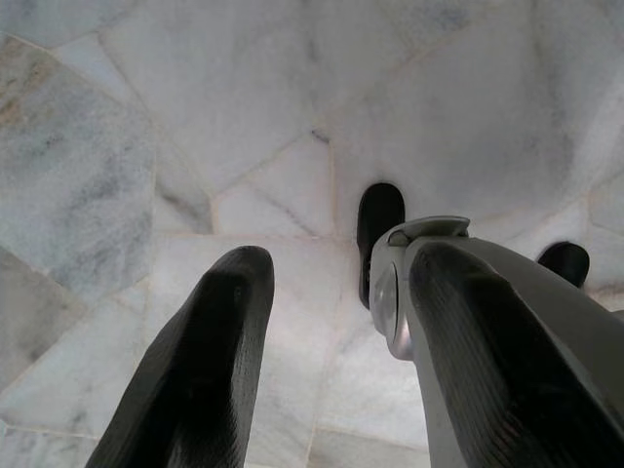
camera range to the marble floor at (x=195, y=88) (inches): 24.9
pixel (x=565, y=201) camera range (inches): 24.2
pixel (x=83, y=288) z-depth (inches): 27.2
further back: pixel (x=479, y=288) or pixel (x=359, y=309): pixel (x=359, y=309)
